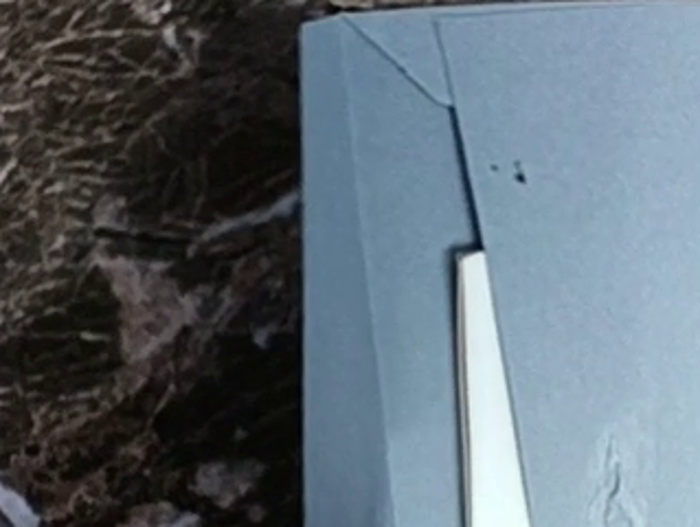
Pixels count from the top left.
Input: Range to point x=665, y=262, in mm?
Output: 135
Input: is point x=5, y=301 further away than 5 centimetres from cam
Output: yes
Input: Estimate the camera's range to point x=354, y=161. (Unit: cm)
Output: 10.3
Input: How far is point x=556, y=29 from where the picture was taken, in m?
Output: 0.114
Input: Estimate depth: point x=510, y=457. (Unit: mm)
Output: 125
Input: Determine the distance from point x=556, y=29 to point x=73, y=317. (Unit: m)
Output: 0.084
